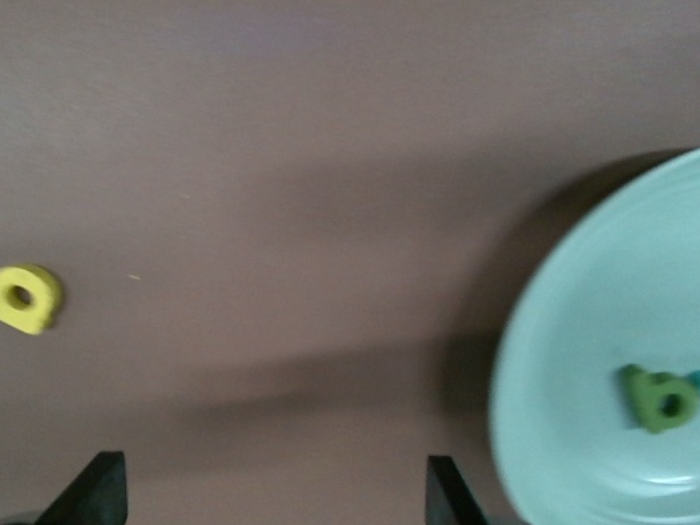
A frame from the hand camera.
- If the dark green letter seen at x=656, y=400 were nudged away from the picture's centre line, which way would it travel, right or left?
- right
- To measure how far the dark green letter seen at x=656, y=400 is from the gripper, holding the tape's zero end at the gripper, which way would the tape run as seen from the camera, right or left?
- right
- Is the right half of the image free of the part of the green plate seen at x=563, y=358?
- no
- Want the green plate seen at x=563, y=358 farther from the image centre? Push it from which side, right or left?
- left
